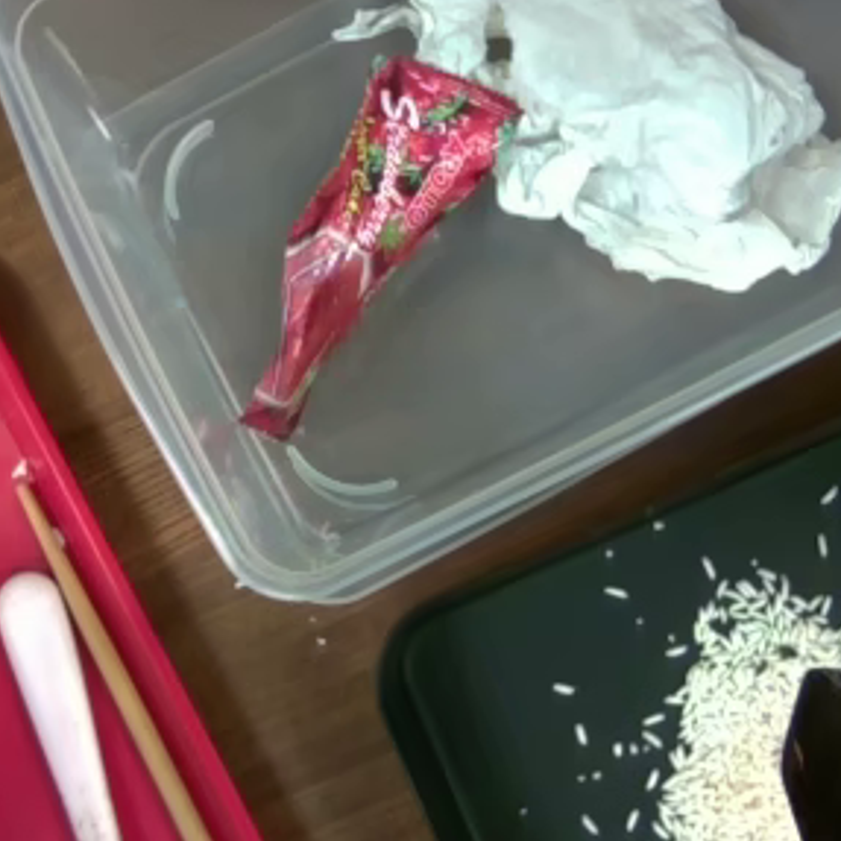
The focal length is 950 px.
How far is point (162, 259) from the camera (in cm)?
33.3
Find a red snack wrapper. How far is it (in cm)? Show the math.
Location: (435, 121)
Opposite edges: (268, 435), (455, 77)
Size in pixels = √((455 - 268)² + (435 - 77)²) = 404 px
True size ≈ 13.4 cm
Depth = focal length × true size / size in pixels = 950 × 13.4 / 404 = 31.5 cm
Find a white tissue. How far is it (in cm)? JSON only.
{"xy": [669, 150], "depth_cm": 27.4}
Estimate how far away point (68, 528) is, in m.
0.315
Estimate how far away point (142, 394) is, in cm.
22.3
